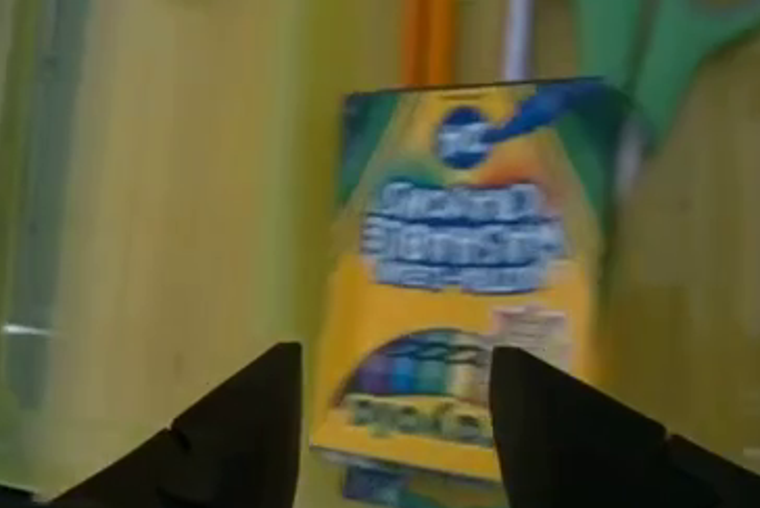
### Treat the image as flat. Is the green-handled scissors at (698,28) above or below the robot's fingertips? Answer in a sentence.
The green-handled scissors at (698,28) appears above the robot's fingertips in the image.

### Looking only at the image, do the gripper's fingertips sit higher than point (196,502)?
Yes.

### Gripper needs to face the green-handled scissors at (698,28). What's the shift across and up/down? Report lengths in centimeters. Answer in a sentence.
8.0 centimetres to the right and 5.4 centimetres up should do it.

